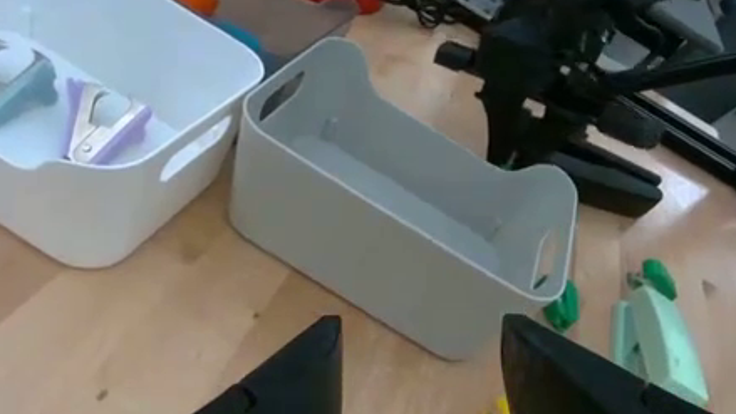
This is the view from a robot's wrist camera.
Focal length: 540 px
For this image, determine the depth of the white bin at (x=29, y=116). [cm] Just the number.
31.6
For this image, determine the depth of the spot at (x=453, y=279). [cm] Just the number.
27.8
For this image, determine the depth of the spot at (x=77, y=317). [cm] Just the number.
25.5
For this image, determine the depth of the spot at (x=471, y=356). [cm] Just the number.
33.5
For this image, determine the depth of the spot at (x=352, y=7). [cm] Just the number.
41.5
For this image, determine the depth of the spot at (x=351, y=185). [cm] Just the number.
39.9
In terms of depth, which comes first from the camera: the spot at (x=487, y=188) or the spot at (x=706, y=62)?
spot at (x=487, y=188)
